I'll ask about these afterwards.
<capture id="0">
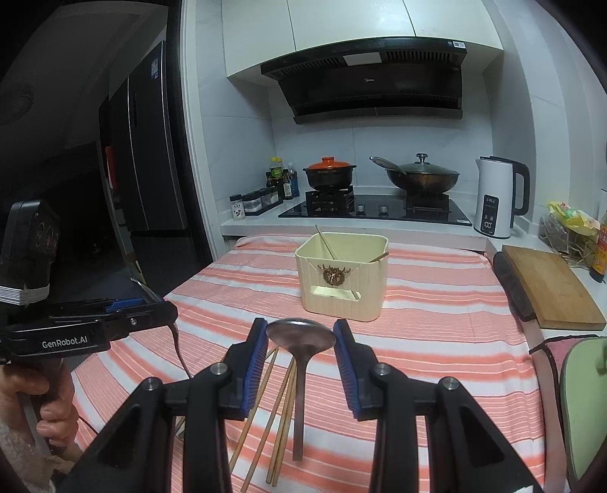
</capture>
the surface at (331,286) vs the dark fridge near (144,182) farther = dark fridge near (144,182)
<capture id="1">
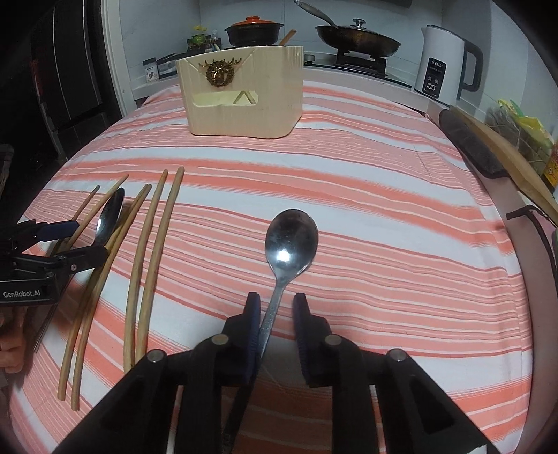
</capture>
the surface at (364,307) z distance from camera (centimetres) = 12.2
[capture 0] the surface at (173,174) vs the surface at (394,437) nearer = surface at (394,437)
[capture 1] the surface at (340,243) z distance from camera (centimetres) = 15.3
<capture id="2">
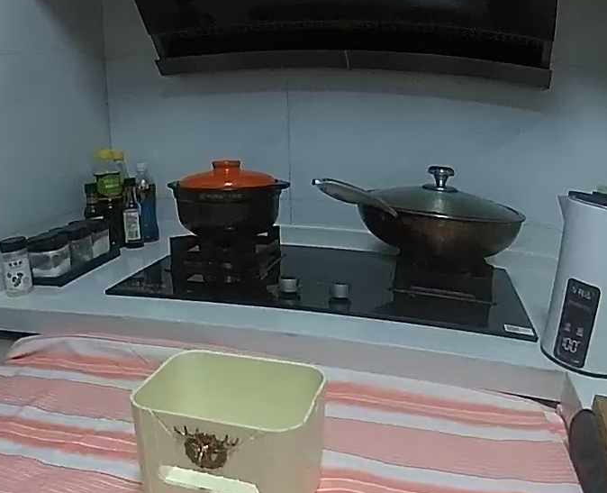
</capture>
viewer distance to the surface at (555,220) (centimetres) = 123.6
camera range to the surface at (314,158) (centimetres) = 134.2
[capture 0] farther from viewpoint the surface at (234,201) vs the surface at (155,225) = surface at (155,225)
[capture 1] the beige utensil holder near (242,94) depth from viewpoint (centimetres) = 21.4
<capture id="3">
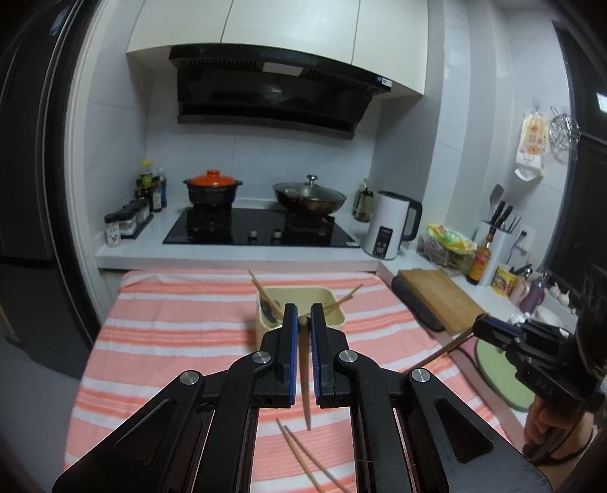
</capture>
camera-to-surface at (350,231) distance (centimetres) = 110.1
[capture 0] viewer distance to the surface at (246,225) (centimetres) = 92.0
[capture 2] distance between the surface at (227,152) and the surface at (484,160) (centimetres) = 61.9
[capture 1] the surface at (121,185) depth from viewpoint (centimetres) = 21.2
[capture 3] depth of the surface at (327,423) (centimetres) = 33.3
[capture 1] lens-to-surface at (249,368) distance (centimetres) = 6.8
